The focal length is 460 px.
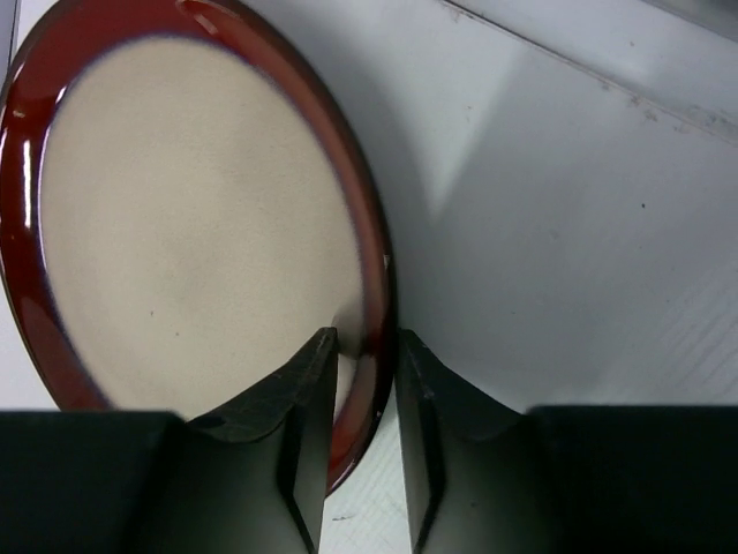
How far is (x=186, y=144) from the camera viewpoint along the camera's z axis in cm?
16.2

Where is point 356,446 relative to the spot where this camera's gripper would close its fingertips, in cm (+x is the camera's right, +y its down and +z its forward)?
(-0.3, 3.6, 0.1)

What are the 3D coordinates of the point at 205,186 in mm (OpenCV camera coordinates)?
(-57, -32, 163)

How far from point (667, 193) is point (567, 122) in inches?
1.14

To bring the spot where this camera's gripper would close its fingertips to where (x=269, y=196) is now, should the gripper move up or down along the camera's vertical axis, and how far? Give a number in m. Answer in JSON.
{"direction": "up", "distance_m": 0.047}

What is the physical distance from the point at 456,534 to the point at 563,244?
0.083 m

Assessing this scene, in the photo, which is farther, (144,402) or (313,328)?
(144,402)

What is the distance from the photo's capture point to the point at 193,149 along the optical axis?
16.2 cm

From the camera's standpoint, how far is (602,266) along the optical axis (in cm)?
11.7

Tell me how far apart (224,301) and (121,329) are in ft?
0.218

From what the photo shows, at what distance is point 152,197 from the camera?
0.579ft

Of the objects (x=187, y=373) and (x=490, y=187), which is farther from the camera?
(x=187, y=373)

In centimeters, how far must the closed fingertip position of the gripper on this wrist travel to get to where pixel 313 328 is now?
1.9

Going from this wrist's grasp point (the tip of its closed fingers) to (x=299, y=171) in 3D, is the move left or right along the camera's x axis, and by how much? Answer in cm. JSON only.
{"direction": "left", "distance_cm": 2.1}

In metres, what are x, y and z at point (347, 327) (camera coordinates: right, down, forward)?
(-0.006, 0.017, 0.148)

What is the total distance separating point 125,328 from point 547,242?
179 millimetres

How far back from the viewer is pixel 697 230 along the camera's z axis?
0.349 ft

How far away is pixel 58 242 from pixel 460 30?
0.197 m

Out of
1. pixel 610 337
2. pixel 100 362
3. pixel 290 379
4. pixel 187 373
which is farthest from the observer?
pixel 100 362

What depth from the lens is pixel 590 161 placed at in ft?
0.372

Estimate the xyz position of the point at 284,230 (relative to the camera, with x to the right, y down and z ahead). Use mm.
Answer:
(-27, -15, 152)

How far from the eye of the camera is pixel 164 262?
18.2 centimetres

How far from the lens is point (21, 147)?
0.197 meters

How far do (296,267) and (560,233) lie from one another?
0.084 meters

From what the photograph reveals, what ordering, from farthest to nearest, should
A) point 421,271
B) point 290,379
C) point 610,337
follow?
point 421,271 > point 610,337 > point 290,379

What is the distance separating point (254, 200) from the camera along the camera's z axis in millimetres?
155

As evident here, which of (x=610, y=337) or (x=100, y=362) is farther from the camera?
(x=100, y=362)
